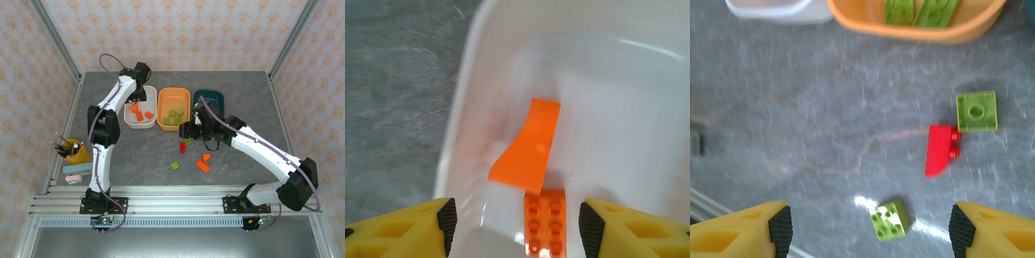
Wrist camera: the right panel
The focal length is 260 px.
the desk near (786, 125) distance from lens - 35.7 centimetres
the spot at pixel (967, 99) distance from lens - 22.6 centimetres
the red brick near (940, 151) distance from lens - 22.7 centimetres
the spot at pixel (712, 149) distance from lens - 43.8 centimetres
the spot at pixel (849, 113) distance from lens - 30.8 centimetres
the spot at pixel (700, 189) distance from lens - 45.6 centimetres
